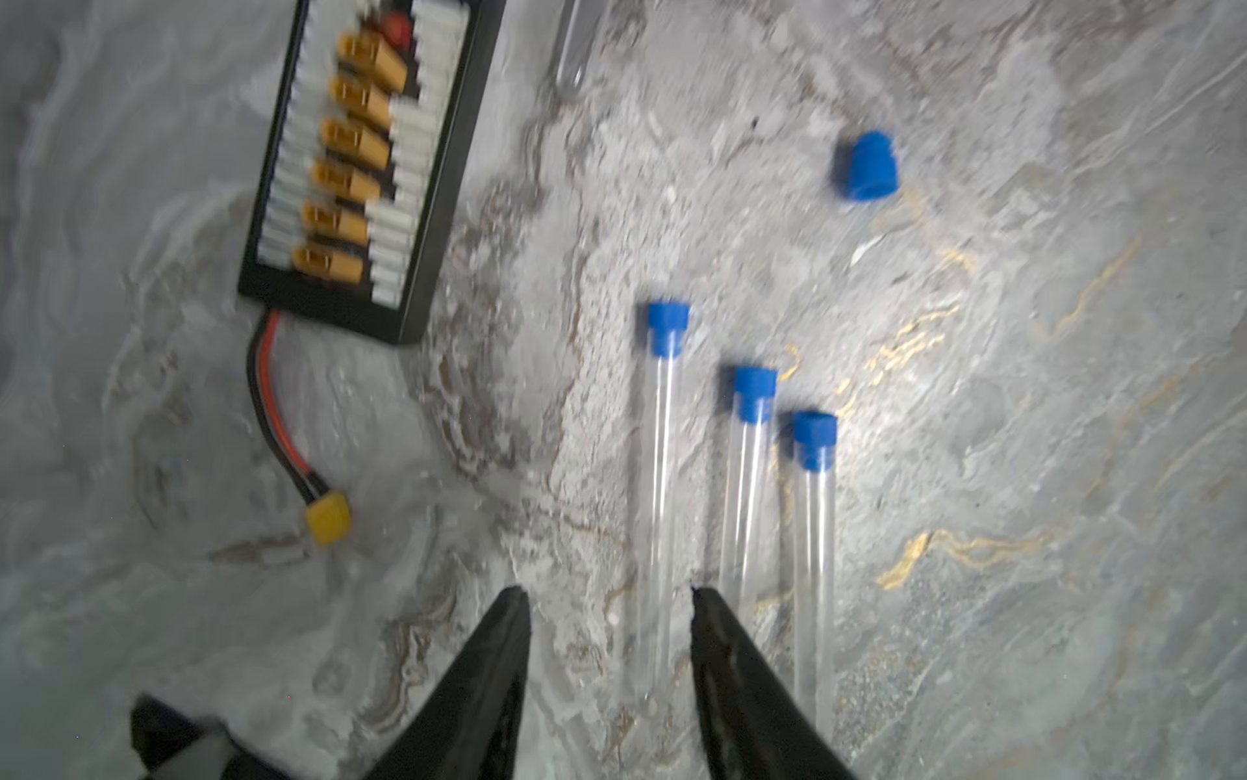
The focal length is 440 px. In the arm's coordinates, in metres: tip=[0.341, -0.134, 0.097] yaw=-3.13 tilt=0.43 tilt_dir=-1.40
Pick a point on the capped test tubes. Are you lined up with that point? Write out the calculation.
Capped test tubes: pixel (742, 506)
Spot straight below the gripper: (631, 488)
Offset right in the picture ≈ 0.046 m
Offset up in the picture ≈ -0.006 m
Picture right, in the arm's axes = (cos(yaw), sin(yaw)) = (cos(-3.13), sin(-3.13)) = (-1.000, -0.012)
Picture up, in the arm's axes = (-sin(yaw), cos(yaw)) = (0.012, -1.000)
Move = offset right * picture right + offset up * picture up = 0.046 * (-1.000, -0.012) + (-0.006) * (0.012, -1.000) = (-0.046, 0.005) m
New position = tip + move = (0.341, -0.134) + (-0.046, 0.005) = (0.295, -0.129) m
Length of the move = sqrt((-0.046)^2 + 0.005^2) = 0.046 m
Lined up (within 0.02 m)? 0.046 >= 0.02, so no
